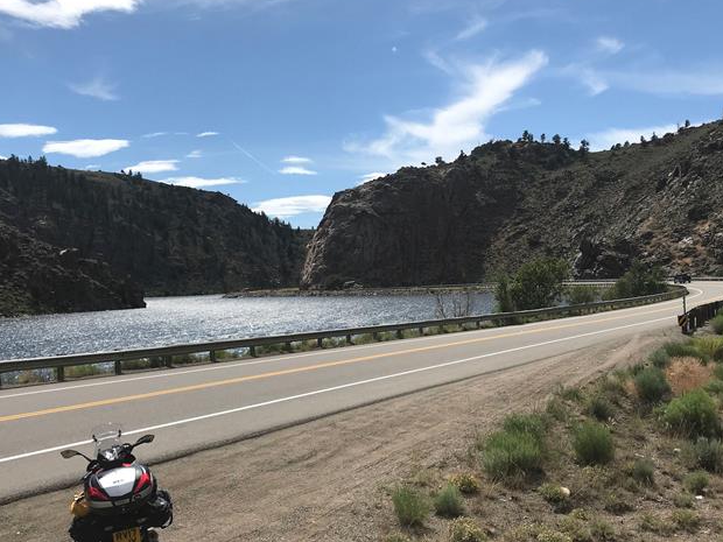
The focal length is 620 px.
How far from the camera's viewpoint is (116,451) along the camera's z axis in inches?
193

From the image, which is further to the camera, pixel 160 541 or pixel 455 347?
pixel 455 347

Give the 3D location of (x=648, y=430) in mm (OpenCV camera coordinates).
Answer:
(5150, 2866, 10810)

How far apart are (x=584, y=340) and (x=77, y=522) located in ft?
66.9

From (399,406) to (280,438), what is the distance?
9.66ft

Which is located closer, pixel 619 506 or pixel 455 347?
pixel 619 506

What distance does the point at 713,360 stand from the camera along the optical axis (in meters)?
17.2

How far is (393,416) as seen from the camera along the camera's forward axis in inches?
411

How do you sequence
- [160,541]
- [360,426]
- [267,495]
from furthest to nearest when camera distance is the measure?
[360,426] > [267,495] > [160,541]

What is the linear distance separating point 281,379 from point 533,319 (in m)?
24.5

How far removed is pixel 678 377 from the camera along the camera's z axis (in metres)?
14.4

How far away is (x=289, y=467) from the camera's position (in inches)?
303

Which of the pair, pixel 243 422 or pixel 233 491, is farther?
pixel 243 422

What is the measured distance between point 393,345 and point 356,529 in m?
16.7

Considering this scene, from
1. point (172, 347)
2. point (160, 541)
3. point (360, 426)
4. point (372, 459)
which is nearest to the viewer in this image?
point (160, 541)

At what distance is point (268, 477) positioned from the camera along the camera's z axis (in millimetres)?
7329

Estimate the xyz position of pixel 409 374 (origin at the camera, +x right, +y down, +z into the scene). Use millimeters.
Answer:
(1187, 2539, 14974)

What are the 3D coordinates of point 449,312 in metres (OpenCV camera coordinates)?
(10.22, 4.90, 71.05)

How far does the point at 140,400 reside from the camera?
39.4 ft

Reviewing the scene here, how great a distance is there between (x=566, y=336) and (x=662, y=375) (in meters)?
10.7

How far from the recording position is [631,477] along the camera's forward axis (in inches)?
328

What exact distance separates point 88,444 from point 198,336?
5251cm

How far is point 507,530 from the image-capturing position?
20.9 ft
